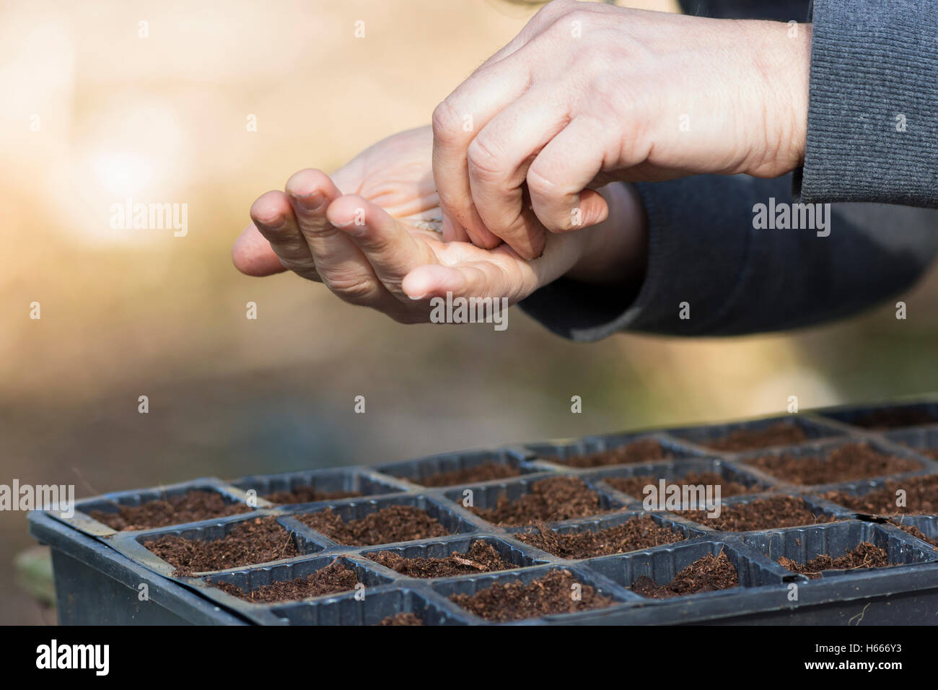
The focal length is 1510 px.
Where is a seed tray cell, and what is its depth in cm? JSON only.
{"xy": [527, 578], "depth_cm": 44.6}
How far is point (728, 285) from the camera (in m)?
0.627
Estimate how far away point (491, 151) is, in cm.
44.5
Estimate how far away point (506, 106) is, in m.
0.447
